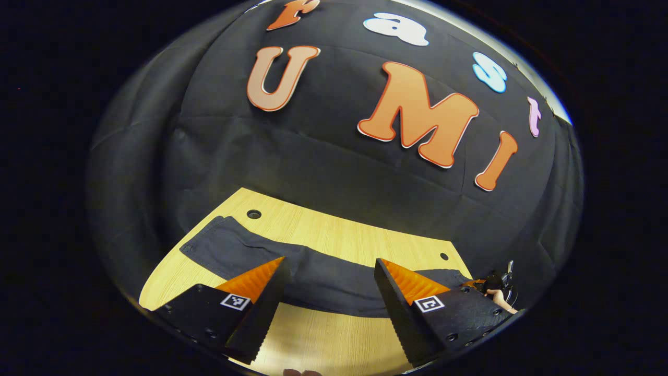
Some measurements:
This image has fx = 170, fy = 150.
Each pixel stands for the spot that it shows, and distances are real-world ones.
Please estimate how far pixel column 371, row 265 lies from pixel column 297, row 147. Tell me briefly.
Best guess: 53.3 cm.
Estimate the distance that separates pixel column 459, row 213 and pixel column 200, row 185. Tell me briefly.
roughly 124.7 cm
What's the straight distance from pixel column 319, row 100 over to pixel column 442, row 117? Tell me briefly.
Approximately 39.9 cm.
pixel column 368, row 105 further than 100 cm from cam
Write 1 for yes and 0 for no.
0
Would you say pixel column 319, row 100 lies more than 100 cm from where the camera is? Write 1 for yes and 0 for no.
0
